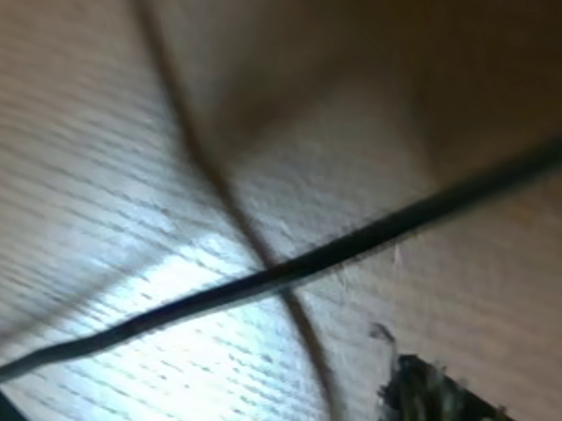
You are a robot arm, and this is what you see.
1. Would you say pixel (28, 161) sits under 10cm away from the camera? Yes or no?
no
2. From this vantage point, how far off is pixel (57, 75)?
14.3cm
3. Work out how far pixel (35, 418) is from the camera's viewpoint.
17.0cm
